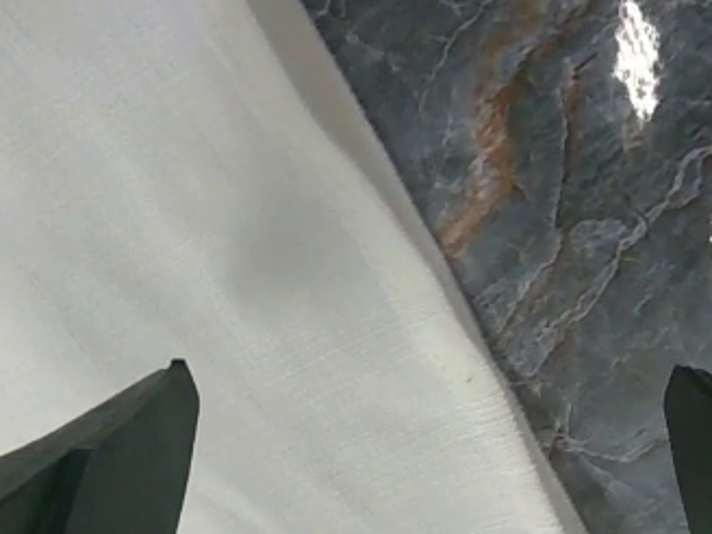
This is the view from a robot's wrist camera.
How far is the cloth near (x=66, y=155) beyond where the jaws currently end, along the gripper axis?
Around 0.039m.
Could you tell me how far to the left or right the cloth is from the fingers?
0.068m left.
